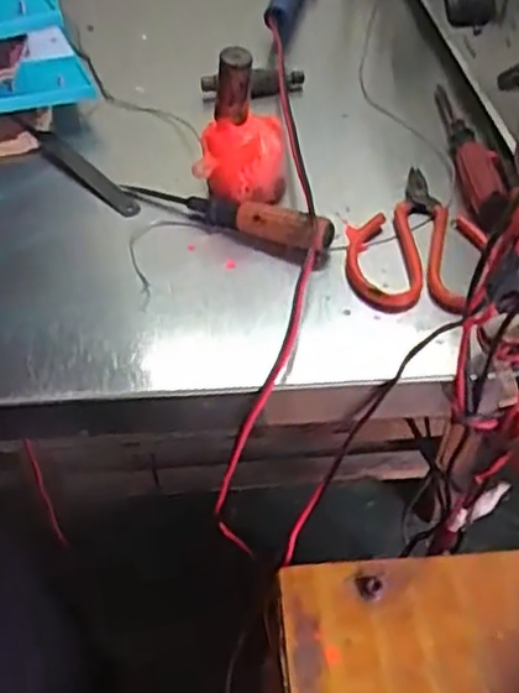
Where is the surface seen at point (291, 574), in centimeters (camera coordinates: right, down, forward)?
(1.8, 12.8, 43.7)

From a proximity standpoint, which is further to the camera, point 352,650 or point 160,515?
point 160,515

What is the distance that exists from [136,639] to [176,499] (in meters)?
0.228

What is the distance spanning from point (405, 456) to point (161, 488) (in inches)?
12.55

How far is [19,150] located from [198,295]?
0.474ft

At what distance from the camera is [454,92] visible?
54.7cm

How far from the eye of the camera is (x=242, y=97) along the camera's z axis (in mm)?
408

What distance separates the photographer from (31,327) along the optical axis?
50.8cm

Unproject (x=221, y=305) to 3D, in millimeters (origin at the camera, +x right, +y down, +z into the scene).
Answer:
(-23, -25, 491)

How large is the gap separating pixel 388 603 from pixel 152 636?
407 millimetres

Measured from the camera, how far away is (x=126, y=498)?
40.16 inches

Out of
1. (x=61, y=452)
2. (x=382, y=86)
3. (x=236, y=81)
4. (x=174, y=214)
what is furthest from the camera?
(x=61, y=452)

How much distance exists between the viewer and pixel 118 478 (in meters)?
0.993

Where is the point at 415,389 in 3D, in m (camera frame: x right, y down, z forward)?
(0.077, 0.021, 0.387)

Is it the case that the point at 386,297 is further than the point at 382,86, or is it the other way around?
the point at 382,86

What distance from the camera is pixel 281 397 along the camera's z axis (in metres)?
0.389

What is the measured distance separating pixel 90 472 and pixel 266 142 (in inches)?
25.14

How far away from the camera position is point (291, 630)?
41.7 cm

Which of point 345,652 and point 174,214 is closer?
point 345,652

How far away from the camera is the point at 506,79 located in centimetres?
43.3

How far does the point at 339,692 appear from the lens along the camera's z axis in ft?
1.308

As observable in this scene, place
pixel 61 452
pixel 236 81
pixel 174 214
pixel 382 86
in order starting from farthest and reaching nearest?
pixel 61 452, pixel 382 86, pixel 174 214, pixel 236 81

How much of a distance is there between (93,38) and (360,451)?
609mm
